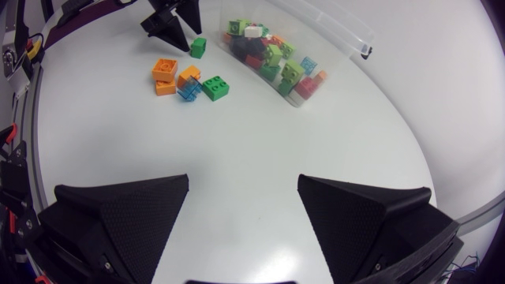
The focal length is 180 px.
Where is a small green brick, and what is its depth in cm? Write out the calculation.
Position in the image: (216, 87)
Opposite edges: (207, 95), (222, 80)
Size in the image = sqrt((222 - 207)**2 + (95 - 80)**2) = 21 px
True size ~ 3.4 cm
Distance from the camera = focal length * true size / size in the image = 180 * 3.4 / 21 = 29.1 cm
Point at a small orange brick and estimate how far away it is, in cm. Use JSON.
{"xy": [166, 87], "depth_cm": 25.3}
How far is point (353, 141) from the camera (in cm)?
32.3
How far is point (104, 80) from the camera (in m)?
0.251
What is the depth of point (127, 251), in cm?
4.2
